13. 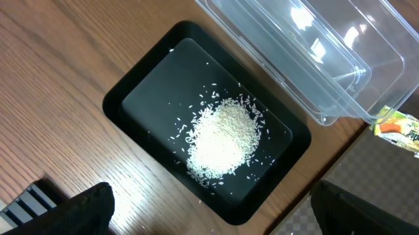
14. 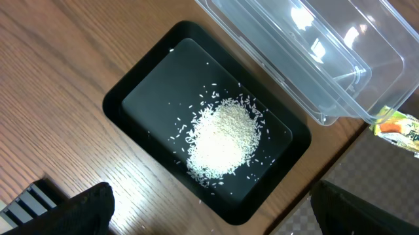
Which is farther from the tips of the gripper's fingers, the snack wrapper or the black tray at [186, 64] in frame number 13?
the snack wrapper
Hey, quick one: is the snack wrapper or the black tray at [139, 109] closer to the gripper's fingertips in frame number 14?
the black tray
